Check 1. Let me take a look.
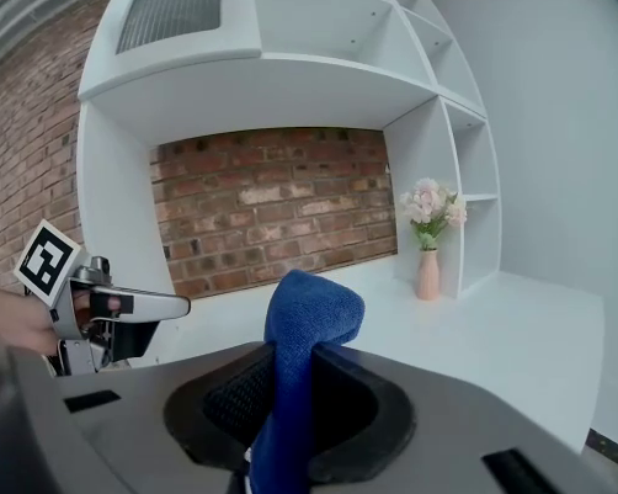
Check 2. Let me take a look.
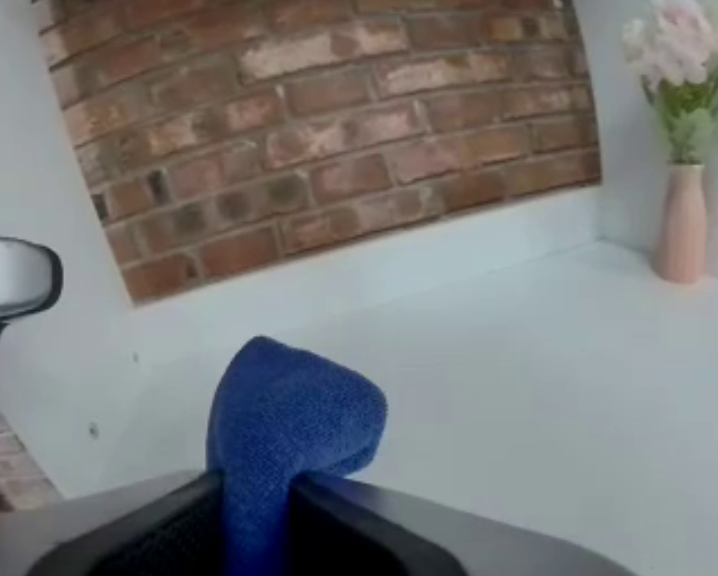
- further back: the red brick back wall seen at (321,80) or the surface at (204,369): red brick back wall seen at (321,80)
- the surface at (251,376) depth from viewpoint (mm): 112
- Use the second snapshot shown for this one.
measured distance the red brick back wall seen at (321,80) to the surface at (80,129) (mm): 334
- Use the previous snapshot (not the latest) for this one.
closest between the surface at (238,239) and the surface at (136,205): surface at (136,205)
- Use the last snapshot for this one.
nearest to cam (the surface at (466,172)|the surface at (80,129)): surface at (80,129)
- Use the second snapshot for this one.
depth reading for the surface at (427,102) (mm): 474
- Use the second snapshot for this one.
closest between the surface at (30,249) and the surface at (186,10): surface at (30,249)
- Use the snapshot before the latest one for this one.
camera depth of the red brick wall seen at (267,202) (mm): 544
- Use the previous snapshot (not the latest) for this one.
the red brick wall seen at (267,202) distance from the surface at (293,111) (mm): 260
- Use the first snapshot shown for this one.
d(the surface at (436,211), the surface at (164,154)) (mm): 712
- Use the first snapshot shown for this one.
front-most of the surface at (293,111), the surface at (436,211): surface at (436,211)
